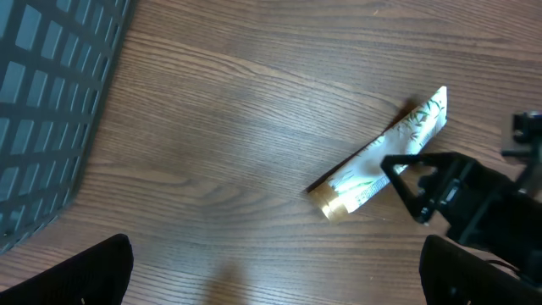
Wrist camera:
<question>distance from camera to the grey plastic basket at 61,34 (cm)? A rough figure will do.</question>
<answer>20</answer>
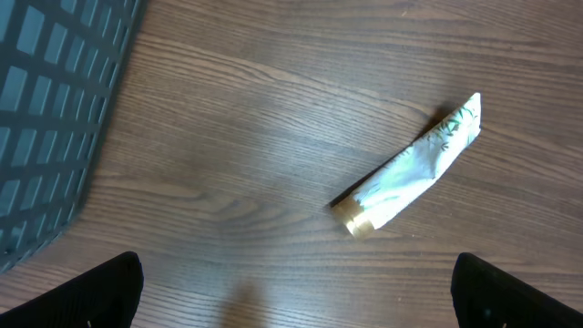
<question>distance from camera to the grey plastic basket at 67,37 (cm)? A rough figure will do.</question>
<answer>20</answer>
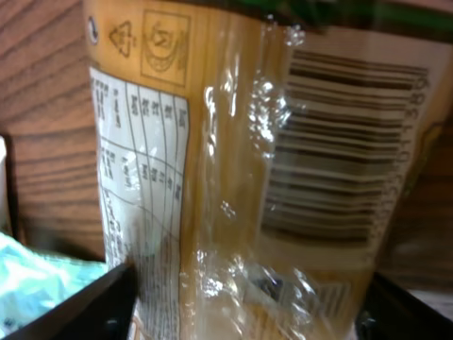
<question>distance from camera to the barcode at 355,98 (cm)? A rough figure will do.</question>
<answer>5</answer>
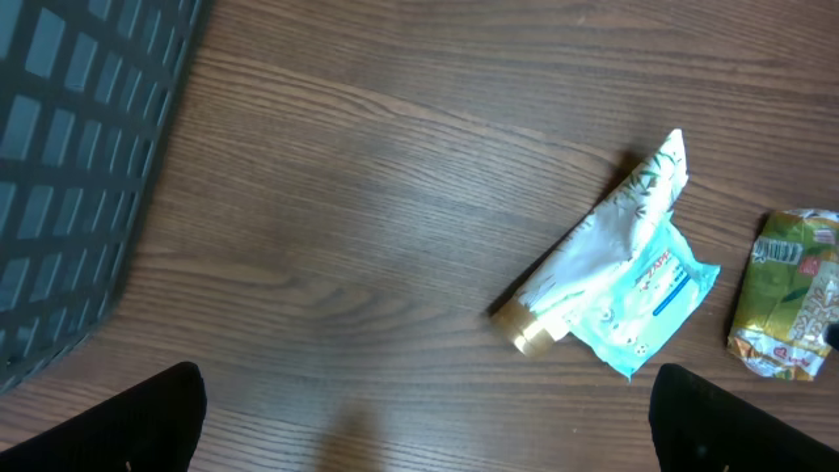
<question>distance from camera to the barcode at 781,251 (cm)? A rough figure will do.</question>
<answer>36</answer>
